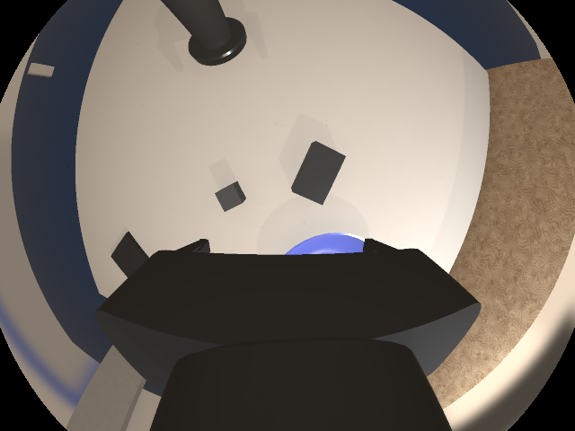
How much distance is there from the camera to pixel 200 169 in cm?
25.9

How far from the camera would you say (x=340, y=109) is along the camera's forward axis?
0.788 feet

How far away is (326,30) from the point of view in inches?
7.70

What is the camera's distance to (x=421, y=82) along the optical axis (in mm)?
220

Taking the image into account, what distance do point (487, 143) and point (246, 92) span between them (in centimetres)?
52.6

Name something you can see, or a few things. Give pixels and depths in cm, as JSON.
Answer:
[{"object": "block", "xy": [317, 172], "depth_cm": 23.4}, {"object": "cube", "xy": [230, 196], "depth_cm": 24.4}, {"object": "tile", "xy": [128, 255], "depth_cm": 29.0}]

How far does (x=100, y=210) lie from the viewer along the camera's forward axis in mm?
268

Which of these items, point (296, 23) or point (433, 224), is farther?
point (433, 224)

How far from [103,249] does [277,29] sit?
0.56m

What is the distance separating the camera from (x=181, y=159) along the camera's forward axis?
253mm

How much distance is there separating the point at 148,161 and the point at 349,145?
0.32 metres

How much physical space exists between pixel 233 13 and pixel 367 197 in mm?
384

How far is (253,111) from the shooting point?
0.24 metres

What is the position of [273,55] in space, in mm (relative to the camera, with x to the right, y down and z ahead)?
(-20, -234, 211)

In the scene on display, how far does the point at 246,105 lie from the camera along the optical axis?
0.770 ft

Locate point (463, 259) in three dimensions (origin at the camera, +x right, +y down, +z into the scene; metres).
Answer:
(0.415, 0.105, 0.310)

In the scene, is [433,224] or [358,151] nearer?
[358,151]

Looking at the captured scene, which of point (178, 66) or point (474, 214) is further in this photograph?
point (474, 214)
